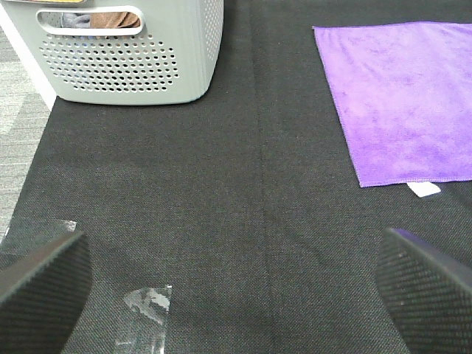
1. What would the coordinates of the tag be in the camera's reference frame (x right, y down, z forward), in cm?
(21.5, 3.3, 41.5)
